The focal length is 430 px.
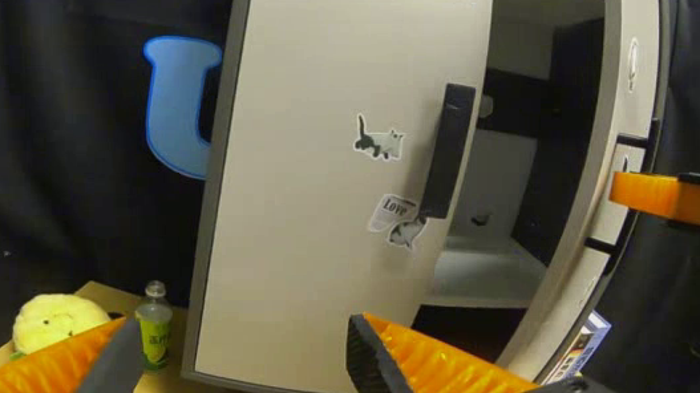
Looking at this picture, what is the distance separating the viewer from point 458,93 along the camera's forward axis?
0.392 m

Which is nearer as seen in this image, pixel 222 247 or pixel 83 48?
pixel 222 247

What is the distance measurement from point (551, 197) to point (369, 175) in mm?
424

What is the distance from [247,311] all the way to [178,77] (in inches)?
21.71

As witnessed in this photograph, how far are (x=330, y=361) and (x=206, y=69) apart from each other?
64.3 cm

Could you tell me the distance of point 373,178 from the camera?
0.453m

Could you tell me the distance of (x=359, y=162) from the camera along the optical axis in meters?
0.446

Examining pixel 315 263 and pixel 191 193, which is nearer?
pixel 315 263

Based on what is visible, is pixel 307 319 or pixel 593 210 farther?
pixel 307 319

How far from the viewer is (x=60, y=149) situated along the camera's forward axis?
0.759 meters

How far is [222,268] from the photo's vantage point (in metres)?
0.484

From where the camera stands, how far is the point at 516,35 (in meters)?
0.700

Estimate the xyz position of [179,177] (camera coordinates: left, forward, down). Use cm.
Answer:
(35.4, 83.8, -4.0)

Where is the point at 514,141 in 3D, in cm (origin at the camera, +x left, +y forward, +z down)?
(-31.8, 76.6, -10.4)

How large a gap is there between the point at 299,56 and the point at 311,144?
0.103 metres

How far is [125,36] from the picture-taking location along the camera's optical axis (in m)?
0.714

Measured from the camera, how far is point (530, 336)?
45.9 cm

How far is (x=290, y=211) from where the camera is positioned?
1.513 feet

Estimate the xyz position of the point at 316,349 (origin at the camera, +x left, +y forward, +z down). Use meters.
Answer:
(0.032, 0.535, 0.233)

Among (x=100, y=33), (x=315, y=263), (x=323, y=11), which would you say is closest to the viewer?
(x=323, y=11)

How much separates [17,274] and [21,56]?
0.649m

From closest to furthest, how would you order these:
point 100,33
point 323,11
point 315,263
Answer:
point 323,11 → point 315,263 → point 100,33

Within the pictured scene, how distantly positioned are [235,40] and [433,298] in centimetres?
43.5
